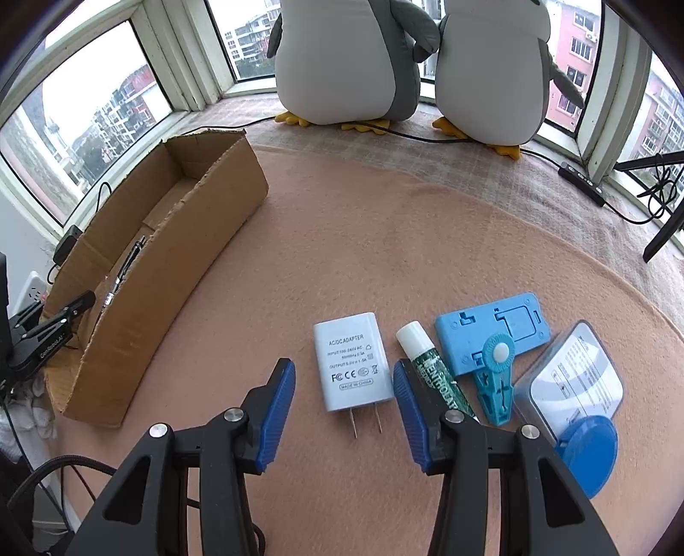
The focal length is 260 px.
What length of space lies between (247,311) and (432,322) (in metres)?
0.12

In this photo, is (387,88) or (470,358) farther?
(387,88)

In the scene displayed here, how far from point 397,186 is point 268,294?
0.14 m

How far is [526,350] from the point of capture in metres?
0.13

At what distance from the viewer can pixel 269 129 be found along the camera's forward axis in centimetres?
29.4

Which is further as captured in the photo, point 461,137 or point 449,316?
point 461,137

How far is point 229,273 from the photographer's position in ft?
0.62

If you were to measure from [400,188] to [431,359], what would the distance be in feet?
0.47

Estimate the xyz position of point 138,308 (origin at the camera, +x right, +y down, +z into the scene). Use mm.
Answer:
(-135, 7, 135)

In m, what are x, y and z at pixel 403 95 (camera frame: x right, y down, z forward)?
(0.063, -0.212, 0.213)

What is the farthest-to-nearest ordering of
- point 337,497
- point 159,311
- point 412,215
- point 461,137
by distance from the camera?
point 461,137
point 412,215
point 159,311
point 337,497

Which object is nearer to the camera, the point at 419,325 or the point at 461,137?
the point at 419,325

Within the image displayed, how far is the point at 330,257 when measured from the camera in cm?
18.3

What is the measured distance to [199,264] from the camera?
0.579ft

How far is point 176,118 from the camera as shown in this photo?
39.1cm

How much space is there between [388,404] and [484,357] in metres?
0.06

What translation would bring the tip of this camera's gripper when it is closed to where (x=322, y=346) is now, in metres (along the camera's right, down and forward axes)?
(-0.012, -0.011, 0.004)

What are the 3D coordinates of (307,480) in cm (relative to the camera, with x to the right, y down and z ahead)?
(-2.0, 10.3, 12.2)

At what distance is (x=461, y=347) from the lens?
0.441 ft

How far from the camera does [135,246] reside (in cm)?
20.9

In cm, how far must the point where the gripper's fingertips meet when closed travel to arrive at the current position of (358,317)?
2.8

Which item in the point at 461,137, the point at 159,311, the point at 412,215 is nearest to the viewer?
the point at 159,311

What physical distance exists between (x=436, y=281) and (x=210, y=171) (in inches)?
6.63

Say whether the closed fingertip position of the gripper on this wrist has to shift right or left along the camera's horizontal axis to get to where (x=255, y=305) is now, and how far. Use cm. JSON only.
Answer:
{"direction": "left", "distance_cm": 6.2}

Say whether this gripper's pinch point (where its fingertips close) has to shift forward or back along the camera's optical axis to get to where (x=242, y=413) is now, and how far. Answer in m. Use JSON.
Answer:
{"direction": "back", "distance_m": 0.055}

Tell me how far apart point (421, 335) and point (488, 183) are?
16.8cm

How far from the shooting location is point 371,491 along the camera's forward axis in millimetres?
115
